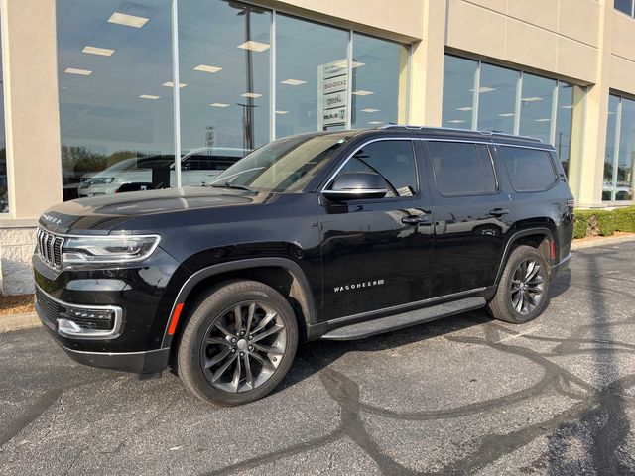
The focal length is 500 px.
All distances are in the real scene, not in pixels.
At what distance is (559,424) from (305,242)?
79.8 inches

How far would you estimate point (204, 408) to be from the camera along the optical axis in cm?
340

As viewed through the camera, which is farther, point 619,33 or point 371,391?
point 619,33

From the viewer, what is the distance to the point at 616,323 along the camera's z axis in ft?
17.8

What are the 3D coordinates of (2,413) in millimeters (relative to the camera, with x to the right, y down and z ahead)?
(-2115, 1176, 3348)

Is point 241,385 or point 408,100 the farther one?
point 408,100

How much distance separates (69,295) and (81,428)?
86 cm

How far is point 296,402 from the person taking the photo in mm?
3494

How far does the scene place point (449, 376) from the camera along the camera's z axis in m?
3.94

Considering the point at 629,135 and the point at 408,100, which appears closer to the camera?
the point at 408,100

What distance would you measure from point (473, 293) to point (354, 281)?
5.18 feet

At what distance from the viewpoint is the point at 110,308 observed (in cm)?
296

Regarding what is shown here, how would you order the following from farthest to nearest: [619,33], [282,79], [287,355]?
[619,33] > [282,79] > [287,355]

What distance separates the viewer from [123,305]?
298 centimetres

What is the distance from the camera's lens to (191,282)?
313cm

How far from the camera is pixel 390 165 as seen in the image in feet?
13.9

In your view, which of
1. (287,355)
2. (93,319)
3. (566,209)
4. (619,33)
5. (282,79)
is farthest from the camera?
(619,33)

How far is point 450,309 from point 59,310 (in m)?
3.16

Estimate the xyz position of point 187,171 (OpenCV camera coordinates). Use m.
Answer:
(-2.22, -1.14, 8.50)

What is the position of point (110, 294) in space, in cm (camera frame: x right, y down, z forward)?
(-123, 33, 296)

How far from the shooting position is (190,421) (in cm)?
321

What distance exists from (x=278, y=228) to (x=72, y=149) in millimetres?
5364

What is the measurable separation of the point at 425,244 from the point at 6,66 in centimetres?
574
